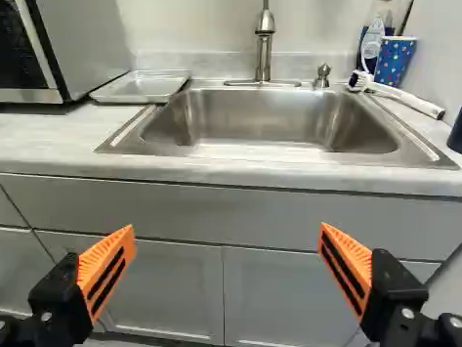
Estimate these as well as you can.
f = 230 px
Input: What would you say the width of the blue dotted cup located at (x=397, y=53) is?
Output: Approximately 8.2 centimetres.
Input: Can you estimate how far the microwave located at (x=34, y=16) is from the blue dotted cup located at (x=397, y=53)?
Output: About 88.0 centimetres, straight-line.
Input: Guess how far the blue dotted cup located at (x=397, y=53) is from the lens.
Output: I'd say 63.1 centimetres.
